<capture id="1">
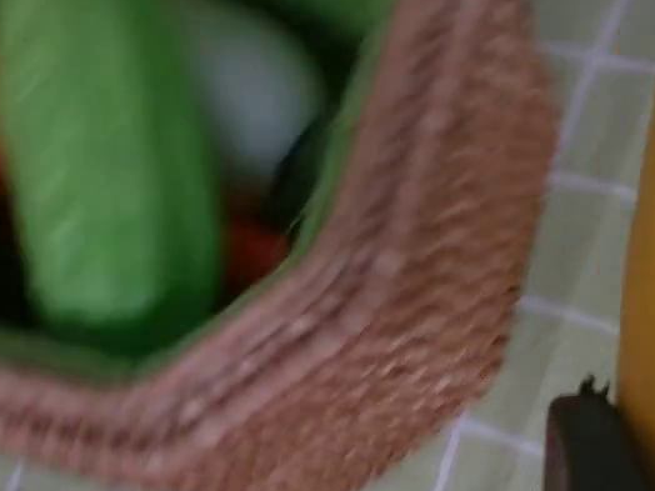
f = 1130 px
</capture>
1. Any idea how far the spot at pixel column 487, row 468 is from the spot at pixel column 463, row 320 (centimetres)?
About 6.6 cm.
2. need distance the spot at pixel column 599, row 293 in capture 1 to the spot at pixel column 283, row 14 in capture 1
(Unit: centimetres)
About 14.4 cm.
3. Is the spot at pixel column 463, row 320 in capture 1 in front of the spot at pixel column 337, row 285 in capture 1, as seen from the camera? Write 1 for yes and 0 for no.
0
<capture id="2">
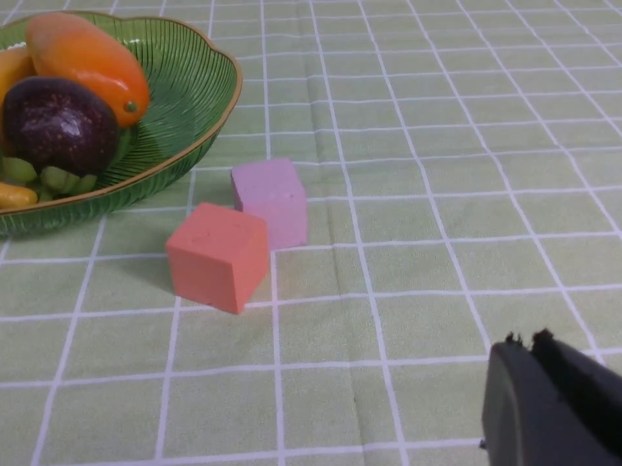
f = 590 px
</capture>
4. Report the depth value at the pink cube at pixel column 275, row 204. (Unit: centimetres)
About 29.3 cm.
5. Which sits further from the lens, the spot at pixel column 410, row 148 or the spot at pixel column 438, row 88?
The spot at pixel column 438, row 88.
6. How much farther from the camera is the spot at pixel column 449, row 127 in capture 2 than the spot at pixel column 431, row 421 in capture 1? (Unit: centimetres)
5.8 cm.
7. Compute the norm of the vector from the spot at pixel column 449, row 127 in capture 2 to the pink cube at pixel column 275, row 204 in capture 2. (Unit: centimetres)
About 16.9 cm.
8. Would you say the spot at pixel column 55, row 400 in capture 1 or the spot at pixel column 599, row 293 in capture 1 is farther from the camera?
The spot at pixel column 599, row 293 in capture 1.
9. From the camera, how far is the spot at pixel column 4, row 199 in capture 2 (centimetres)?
About 31.9 cm.
